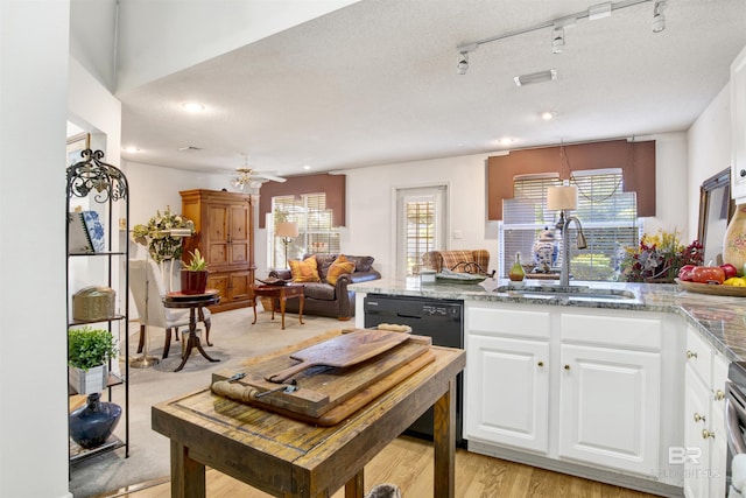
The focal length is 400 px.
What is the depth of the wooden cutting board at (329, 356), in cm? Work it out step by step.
Edges: (266, 379), (407, 332)
Physical span ~ 39.8 cm
Apparent span = sqrt((407 - 266)**2 + (379 - 332)**2) = 149 px
Depth = focal length * physical span / apparent span = 400 * 39.8 / 149 = 106.8 cm
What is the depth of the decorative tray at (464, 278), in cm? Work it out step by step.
Edges: (436, 276), (485, 280)
Physical span ~ 32.8 cm
Apparent span = sqrt((485 - 436)**2 + (280 - 276)**2) = 49 px
Depth = focal length * physical span / apparent span = 400 * 32.8 / 49 = 267.8 cm
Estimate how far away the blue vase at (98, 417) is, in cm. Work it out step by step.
Edges: (108, 401), (81, 447)
Physical span ~ 29.0 cm
Apparent span = sqrt((108 - 81)**2 + (447 - 401)**2) = 53 px
Depth = focal length * physical span / apparent span = 400 * 29.0 / 53 = 218.9 cm
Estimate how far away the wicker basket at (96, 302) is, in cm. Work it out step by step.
Edges: (71, 304), (115, 304)
Physical span ~ 22.5 cm
Apparent span = 115 - 71 = 44 px
Depth = focal length * physical span / apparent span = 400 * 22.5 / 44 = 204.5 cm
